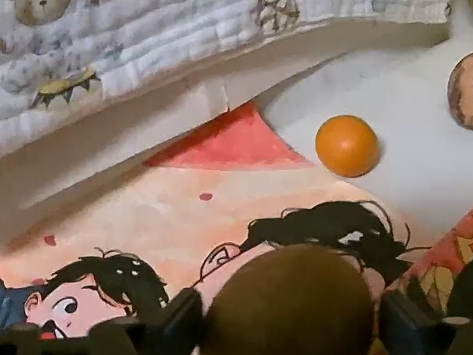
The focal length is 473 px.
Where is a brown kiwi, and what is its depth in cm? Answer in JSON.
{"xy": [286, 326], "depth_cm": 13.0}
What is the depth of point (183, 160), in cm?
28.0
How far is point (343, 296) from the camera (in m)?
0.141
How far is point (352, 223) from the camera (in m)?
0.231
